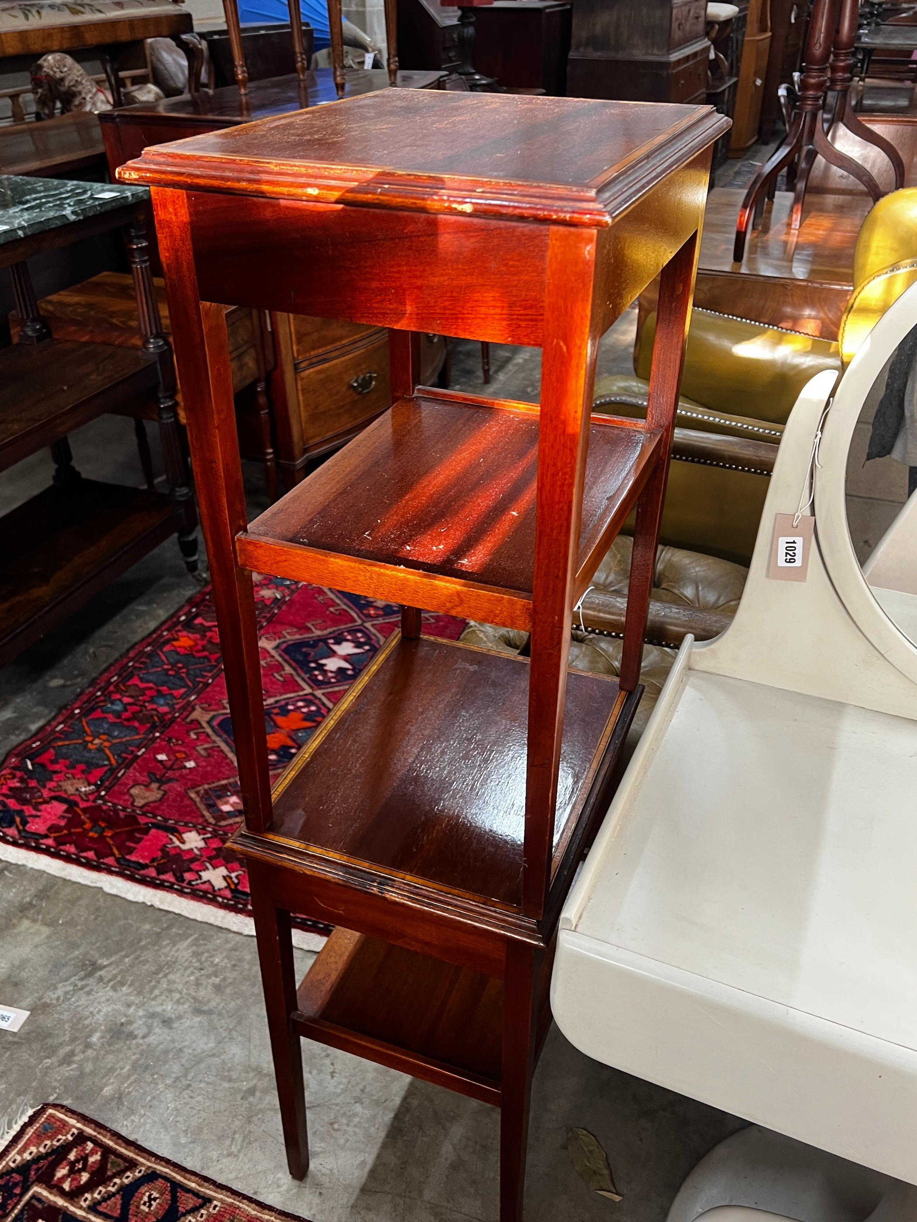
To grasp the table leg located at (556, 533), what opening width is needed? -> roughly 0.03 m
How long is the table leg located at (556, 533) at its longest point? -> roughly 0.56 m
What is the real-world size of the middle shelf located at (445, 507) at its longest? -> roughly 0.41 m
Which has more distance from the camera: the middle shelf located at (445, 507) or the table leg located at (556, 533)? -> the middle shelf
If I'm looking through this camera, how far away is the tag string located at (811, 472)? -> roughly 1.43 m
